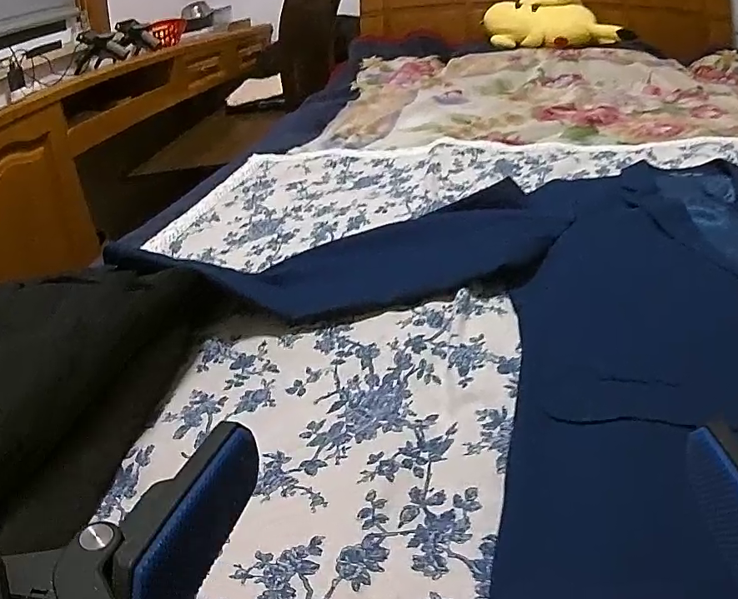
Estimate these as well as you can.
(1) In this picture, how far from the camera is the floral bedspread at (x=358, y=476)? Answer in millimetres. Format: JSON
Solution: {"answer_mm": 300}
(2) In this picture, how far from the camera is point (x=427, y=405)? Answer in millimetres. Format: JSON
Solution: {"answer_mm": 357}
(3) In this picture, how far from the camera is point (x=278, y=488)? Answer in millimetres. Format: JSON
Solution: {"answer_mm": 297}
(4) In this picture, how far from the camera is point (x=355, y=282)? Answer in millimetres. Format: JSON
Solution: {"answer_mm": 475}
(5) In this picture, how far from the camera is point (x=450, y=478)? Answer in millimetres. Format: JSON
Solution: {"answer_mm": 294}
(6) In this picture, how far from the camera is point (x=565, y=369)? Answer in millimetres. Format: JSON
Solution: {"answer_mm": 345}
